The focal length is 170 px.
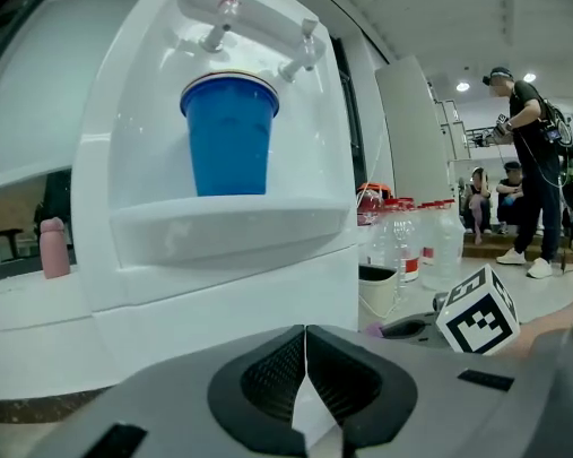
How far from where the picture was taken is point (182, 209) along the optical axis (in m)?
0.08

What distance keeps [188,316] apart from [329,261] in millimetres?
152

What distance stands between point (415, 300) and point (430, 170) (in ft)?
3.11

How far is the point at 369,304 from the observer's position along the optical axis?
0.51 m

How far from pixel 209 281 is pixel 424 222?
109.3 cm

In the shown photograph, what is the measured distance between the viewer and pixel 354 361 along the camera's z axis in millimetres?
58

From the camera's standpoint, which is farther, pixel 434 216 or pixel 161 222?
pixel 434 216

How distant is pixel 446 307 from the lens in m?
0.12

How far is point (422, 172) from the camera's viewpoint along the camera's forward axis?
103.1cm

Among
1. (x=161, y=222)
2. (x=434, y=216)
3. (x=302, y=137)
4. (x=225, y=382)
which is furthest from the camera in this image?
(x=434, y=216)

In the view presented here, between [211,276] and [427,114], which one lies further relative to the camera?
[427,114]

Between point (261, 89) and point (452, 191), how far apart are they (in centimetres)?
140.8

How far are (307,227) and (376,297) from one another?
0.52 meters

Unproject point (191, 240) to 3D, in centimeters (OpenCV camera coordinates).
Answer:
(-5.8, 0.6, 9.7)

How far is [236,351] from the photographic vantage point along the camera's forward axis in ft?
0.23

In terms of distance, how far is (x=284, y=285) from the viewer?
151 mm

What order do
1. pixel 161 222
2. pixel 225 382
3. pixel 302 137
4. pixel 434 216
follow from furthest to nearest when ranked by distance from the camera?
pixel 434 216 → pixel 302 137 → pixel 161 222 → pixel 225 382

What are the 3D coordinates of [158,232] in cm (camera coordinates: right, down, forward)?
(-7.2, 0.1, 8.5)

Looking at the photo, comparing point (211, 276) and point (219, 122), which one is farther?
point (211, 276)

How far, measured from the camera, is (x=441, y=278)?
72.9 cm

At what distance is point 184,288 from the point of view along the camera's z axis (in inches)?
4.01

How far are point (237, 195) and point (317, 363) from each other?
4.46 inches

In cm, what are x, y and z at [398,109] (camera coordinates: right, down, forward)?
(88.9, -101.4, 109.1)
